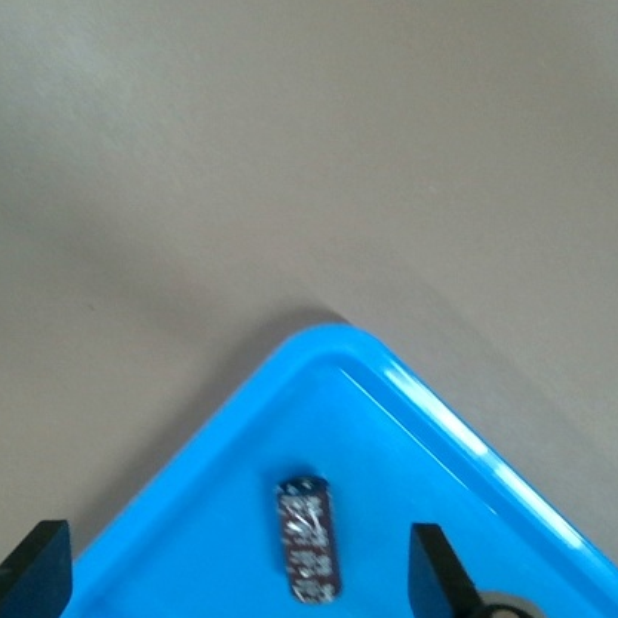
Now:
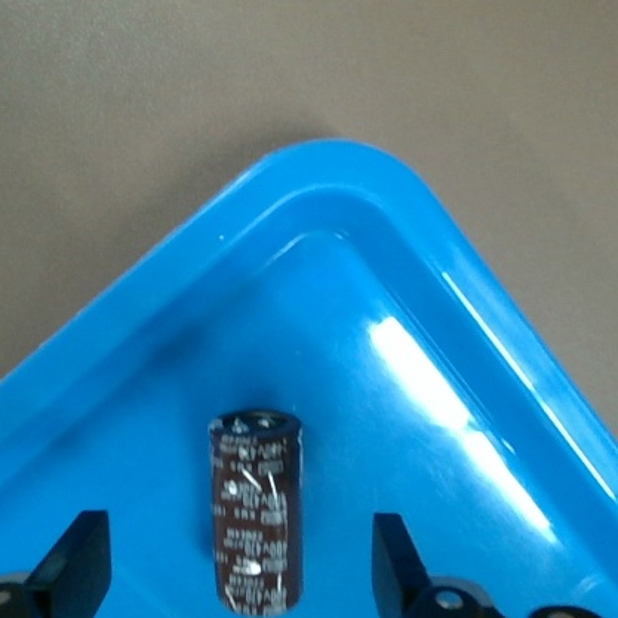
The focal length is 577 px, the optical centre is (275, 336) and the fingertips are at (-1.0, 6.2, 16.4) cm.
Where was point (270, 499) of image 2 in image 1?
[316, 531]
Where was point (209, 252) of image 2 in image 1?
[264, 395]
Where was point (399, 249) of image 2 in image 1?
[376, 381]
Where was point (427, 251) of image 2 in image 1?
[392, 382]
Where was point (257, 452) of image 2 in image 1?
[304, 504]
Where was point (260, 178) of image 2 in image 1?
[286, 350]
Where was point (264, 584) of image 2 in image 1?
[318, 583]
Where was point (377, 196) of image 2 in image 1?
[356, 353]
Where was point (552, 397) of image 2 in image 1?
[489, 467]
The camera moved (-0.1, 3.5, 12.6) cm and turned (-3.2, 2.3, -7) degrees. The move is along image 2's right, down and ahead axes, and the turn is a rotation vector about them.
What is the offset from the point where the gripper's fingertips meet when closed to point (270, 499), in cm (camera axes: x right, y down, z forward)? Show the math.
Match in image 1: (316, 531)
Lens distortion: small
Corrected for the turn = (316, 531) rotated by (3.2, -2.3, 7) degrees = (271, 498)
Parallax in x = 271 - 270 = 1 px, too small to triangulate
Estimated depth: about 17.5 cm
Right of the camera = (x - centre x) * depth / focal length = (270 - 275) * 17.5 / 577 = -0.2 cm
Down from the camera = (y - centre y) * depth / focal length = (499 - 336) * 17.5 / 577 = 4.9 cm
From the fingertips = (right, down, depth) - fingertips = (-0.2, 4.9, 17.5) - (-1.0, 6.2, 16.4) = (0.8, -1.3, 1.1) cm
If I closed now, would that point be between the fingertips? maybe
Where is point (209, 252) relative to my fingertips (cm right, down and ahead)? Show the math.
Match in image 1: (264, 395)
Lens distortion: small
Corrected for the turn = (264, 395) rotated by (3.2, -2.3, 7) degrees = (236, 360)
Parallax in y = 360 - 252 = 108 px
Pixels from centre = 360 - 336 = 24 px
Depth = (focal length * move down - pixels from centre * move ahead) / parallax = (577 * 3.5 - 24 * 12.6) / 108 = (2019.5 - 302.4) / 108 = 1717.1 / 108 = 15.9 cm
Right of the camera = (x - centre x) * depth / focal length = (209 - 275) * 15.9 / 577 = -1.8 cm
Down from the camera = (y - centre y) * depth / focal length = (252 - 336) * 15.9 / 577 = -2.3 cm
From the fingertips = (right, down, depth) - fingertips = (-1.8, -2.3, 15.9) - (-1.0, 6.2, 16.4) = (-0.8, -8.5, -0.5) cm
If I closed now, would that point be between the fingertips? no
